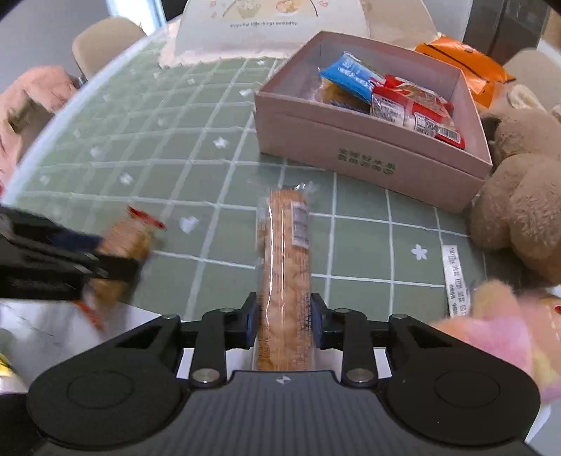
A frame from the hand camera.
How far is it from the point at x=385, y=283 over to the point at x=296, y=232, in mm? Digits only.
78
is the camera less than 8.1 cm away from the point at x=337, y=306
No
